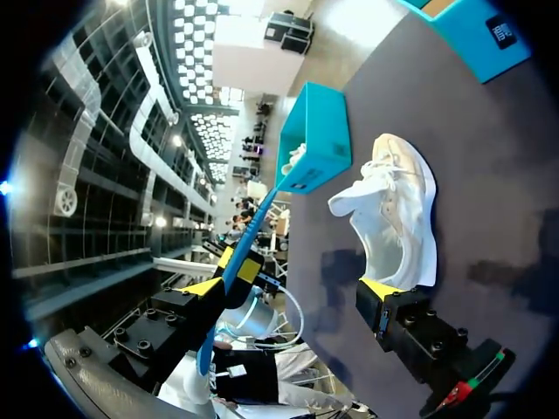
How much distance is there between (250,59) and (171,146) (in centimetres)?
426.8

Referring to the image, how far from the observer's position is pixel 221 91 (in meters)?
5.158

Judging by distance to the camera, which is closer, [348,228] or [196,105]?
[348,228]

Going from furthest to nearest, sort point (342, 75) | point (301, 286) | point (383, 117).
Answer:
point (342, 75) → point (301, 286) → point (383, 117)

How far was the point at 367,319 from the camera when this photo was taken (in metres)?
0.087

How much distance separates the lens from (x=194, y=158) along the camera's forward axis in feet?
21.982

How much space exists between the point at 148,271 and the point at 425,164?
707.7cm

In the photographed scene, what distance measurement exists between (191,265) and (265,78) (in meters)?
6.588

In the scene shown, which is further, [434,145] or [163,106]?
[163,106]

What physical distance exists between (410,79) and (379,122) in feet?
0.464

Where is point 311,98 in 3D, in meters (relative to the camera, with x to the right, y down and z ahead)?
(0.060, -0.358, 0.482)

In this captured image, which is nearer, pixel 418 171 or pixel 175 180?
pixel 418 171

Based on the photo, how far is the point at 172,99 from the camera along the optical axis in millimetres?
4643

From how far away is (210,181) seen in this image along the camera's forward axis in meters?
7.199

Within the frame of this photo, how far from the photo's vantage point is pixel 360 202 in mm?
251

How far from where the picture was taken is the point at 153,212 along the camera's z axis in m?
5.139

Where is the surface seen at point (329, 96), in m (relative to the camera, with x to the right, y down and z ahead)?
(0.125, -0.389, 0.507)

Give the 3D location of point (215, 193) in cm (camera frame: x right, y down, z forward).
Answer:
(-319.0, -88.8, 718.7)

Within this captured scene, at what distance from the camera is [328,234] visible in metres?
0.584

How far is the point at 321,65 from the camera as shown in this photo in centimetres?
275.2

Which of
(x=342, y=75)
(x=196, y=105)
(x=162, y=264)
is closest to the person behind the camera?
(x=342, y=75)

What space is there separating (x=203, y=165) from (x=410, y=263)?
816.1 centimetres

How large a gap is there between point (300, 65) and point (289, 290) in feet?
18.763
